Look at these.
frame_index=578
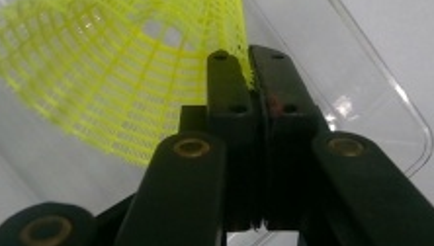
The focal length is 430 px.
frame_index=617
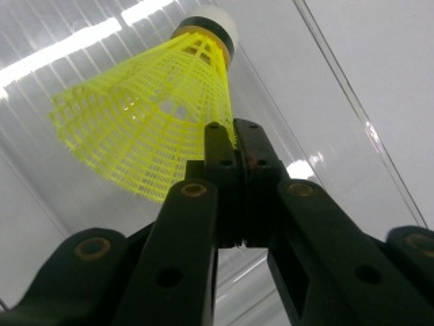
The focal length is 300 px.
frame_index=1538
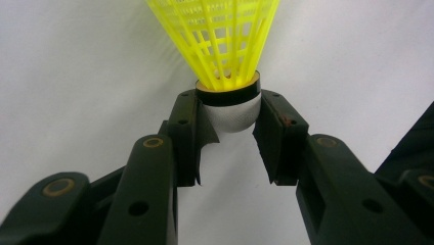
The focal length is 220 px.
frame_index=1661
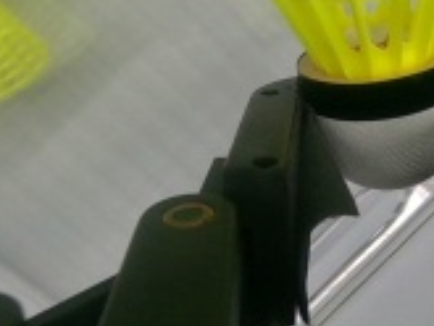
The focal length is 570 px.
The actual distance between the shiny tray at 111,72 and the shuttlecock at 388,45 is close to 134mm.
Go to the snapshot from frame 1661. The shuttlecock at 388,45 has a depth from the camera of 83mm.
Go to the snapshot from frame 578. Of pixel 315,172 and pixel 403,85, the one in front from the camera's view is pixel 315,172.
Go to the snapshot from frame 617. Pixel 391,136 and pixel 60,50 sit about 225mm from each other.
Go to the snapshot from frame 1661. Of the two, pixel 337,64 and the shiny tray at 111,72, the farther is the shiny tray at 111,72.
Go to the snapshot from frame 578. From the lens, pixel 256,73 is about 106mm away.
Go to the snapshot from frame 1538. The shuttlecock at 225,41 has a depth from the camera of 79mm.
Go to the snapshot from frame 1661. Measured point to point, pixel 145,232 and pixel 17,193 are 148mm apart.
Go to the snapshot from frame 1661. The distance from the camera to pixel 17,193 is 213mm.
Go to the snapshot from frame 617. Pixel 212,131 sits 114mm from the camera.
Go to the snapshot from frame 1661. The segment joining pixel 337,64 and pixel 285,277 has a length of 34mm.
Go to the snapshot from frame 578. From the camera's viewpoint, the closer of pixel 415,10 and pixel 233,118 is pixel 233,118.
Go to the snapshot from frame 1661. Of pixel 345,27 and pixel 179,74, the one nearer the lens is pixel 345,27.
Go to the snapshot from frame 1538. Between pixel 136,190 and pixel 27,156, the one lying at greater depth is pixel 27,156.
